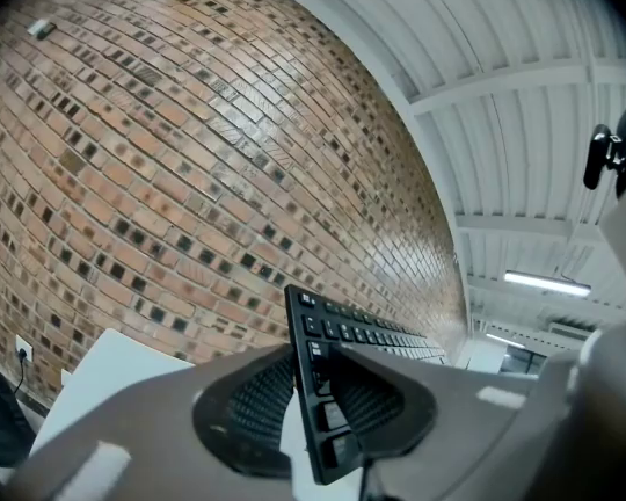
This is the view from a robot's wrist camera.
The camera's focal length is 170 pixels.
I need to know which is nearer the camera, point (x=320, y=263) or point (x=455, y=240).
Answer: point (x=320, y=263)
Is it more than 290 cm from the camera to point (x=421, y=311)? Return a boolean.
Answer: false
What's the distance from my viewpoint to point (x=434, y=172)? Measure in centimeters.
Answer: roughly 128.0 cm
